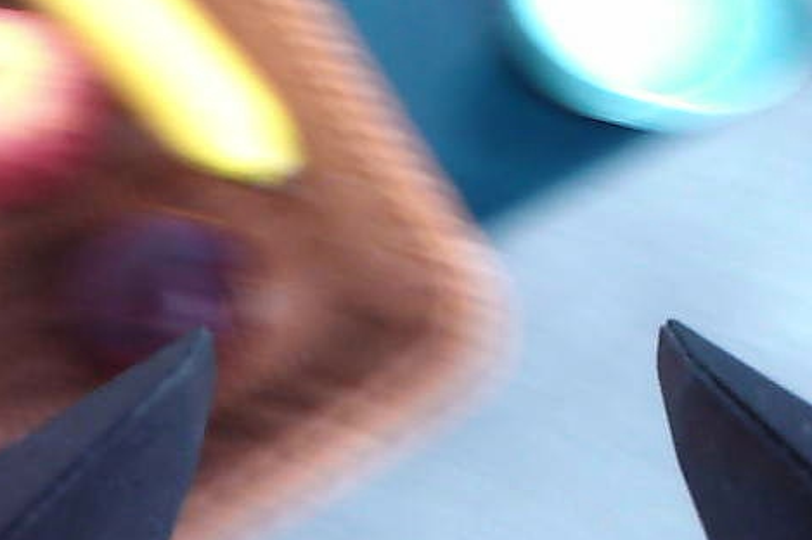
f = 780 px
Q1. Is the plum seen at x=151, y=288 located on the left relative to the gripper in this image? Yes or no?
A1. yes

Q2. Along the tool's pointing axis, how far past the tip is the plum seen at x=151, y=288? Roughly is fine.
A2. about 104 millimeters

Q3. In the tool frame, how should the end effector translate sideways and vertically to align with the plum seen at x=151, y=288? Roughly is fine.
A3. left by 88 millimeters, then down by 49 millimeters

